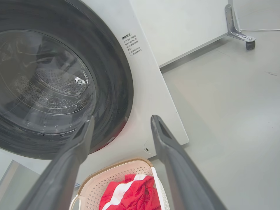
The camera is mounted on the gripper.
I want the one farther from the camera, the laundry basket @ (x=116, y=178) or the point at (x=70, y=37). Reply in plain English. Between the point at (x=70, y=37) and the laundry basket @ (x=116, y=178), the one that lies farther from the camera is the laundry basket @ (x=116, y=178).
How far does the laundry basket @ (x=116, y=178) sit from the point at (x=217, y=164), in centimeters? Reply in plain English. The real-world distance between the point at (x=217, y=164) and the laundry basket @ (x=116, y=178) is approximately 34.3 centimeters.
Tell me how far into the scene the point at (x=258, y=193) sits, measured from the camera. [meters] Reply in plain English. From the viewpoint of this photo, the point at (x=258, y=193) is 0.365 meters away.
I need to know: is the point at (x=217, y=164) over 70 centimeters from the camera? no
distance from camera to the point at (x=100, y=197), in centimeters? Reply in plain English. From where the picture was taken, the point at (x=100, y=197) is about 49.8 centimeters away.
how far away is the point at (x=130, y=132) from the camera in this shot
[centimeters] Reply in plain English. The point at (x=130, y=132) sits 46.8 centimeters from the camera.
